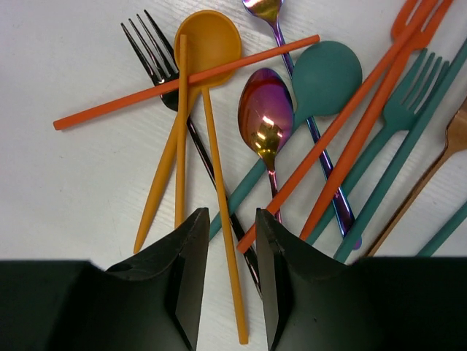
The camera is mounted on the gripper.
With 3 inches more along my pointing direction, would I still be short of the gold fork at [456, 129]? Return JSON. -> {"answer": false}
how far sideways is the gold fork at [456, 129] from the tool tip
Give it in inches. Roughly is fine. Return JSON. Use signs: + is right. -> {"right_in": 5}
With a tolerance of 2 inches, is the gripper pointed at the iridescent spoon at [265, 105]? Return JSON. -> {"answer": true}
